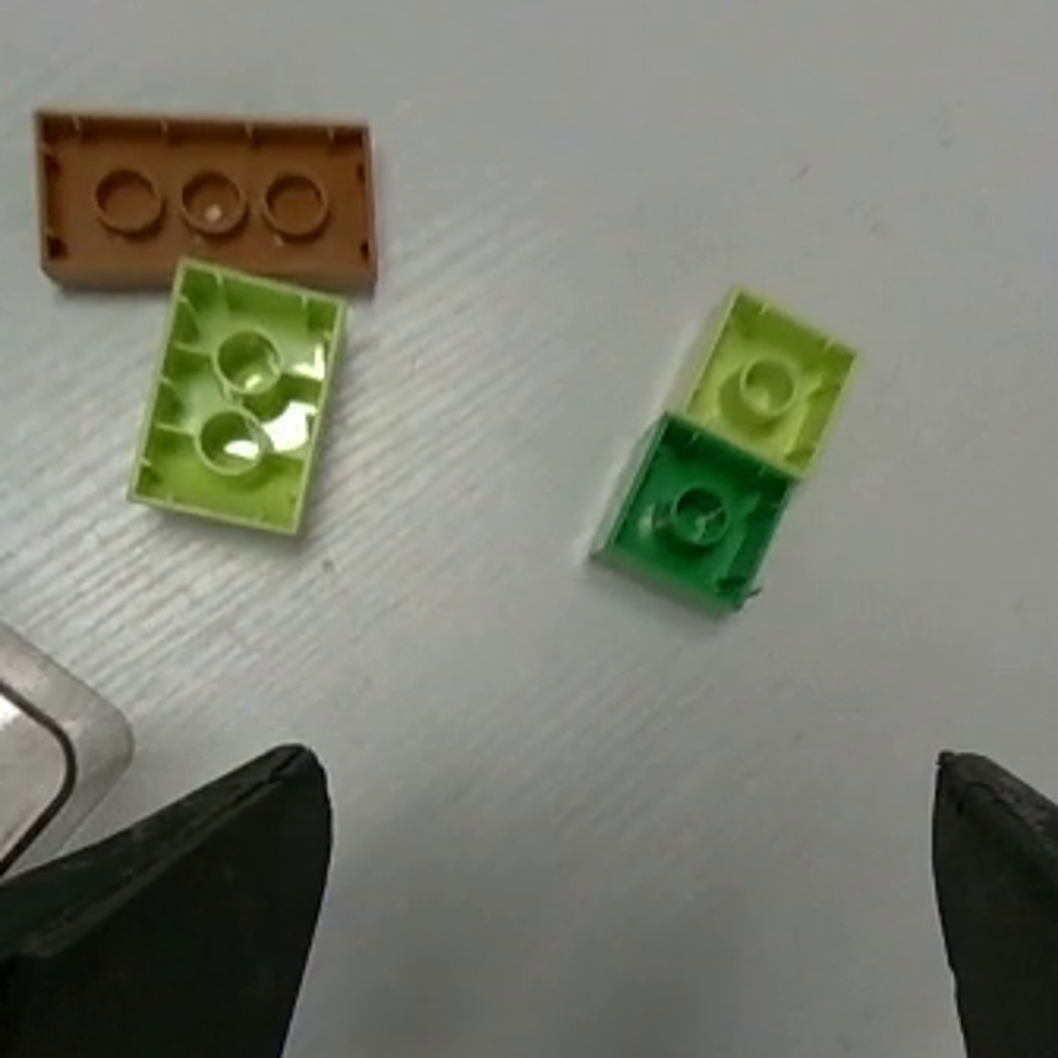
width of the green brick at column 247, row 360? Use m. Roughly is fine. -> 0.03m.
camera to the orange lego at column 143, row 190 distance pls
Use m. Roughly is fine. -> 0.25m.
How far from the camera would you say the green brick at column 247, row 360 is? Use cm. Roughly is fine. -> 24cm.
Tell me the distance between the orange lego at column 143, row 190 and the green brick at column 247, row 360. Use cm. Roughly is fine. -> 4cm.
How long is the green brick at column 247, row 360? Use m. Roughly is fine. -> 0.05m.
